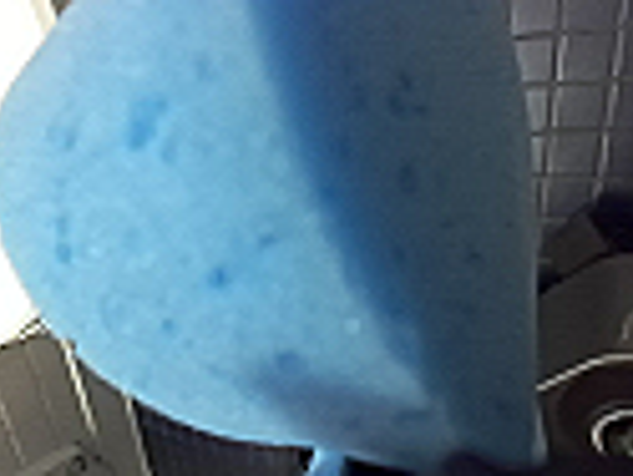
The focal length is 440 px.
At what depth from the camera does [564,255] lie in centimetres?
43.4

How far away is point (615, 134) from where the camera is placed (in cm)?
47.4

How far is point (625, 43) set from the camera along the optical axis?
1.456 ft

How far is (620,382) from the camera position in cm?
28.6

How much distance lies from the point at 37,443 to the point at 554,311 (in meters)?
1.052

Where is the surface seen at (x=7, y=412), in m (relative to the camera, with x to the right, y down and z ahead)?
(-0.610, 0.345, 0.872)

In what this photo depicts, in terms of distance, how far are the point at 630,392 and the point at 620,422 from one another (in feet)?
0.073

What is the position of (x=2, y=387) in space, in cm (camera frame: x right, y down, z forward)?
(-60.6, 28.9, 85.3)

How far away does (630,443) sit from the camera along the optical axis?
0.280m

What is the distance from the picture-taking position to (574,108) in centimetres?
48.4

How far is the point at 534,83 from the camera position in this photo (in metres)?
0.490

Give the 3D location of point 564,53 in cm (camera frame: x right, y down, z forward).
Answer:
(26.7, -19.9, 47.1)

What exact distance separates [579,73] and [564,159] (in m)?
0.093

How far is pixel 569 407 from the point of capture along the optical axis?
0.298 m

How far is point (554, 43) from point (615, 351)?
34.7 cm

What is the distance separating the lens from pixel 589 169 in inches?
19.55
